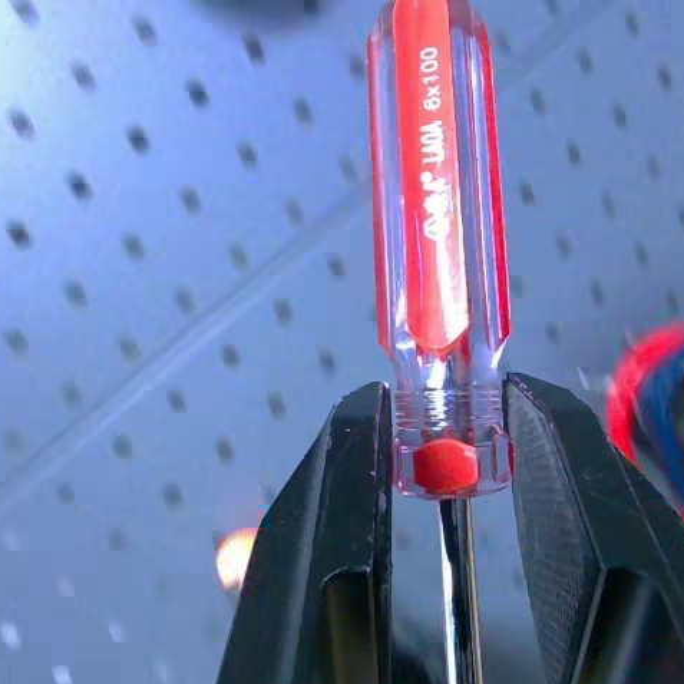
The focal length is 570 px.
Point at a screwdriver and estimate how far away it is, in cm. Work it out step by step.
Location: (439, 208)
Opposite edges: (382, 345), (507, 340)
Span in pixels = √((507 - 382)² + (345 - 340)²) = 125 px
Physical span ≈ 2.3 cm
Distance = focal length · physical span / span in pixels = 570 · 2.3 / 125 = 10.5 cm
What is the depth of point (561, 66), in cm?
22.0
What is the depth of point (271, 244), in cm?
20.9
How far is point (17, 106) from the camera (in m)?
0.19
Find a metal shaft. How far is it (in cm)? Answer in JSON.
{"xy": [458, 551], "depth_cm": 10.2}
